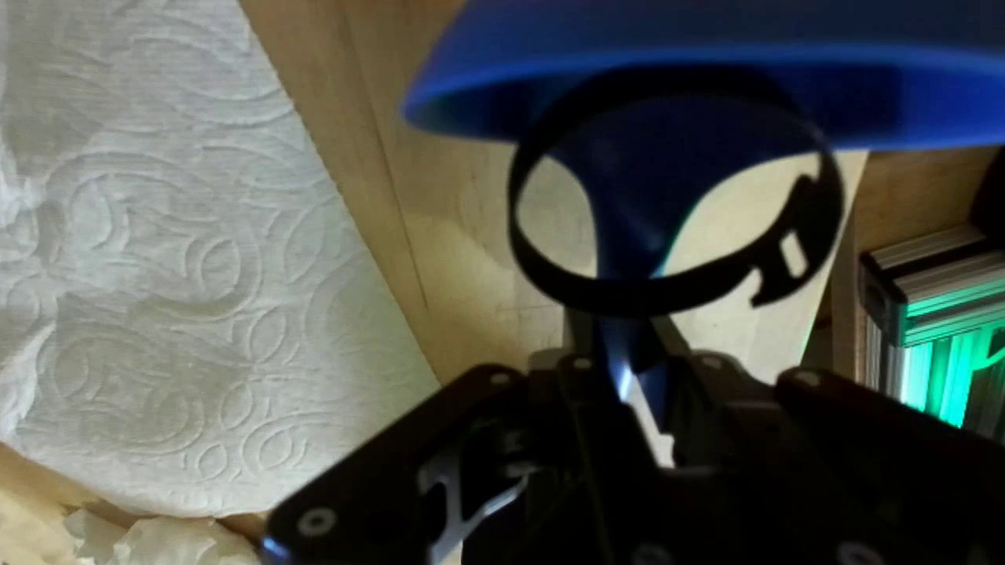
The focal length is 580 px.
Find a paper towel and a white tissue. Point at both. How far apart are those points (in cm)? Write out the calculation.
Paper towel: at (210, 355), depth ≈ 19.5 cm
White tissue: at (162, 540), depth ≈ 25.5 cm
Difference across the image ≈ 10.3 cm
Depth difference = 25.5 - 19.5 = 6.0 cm
Straight-line distance = √(difference across the image² + depth difference²) = √(10.3² + 6.0²) = 11.9 cm
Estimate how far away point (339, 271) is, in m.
0.178
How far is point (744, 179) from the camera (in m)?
0.164
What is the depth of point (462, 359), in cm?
20.6
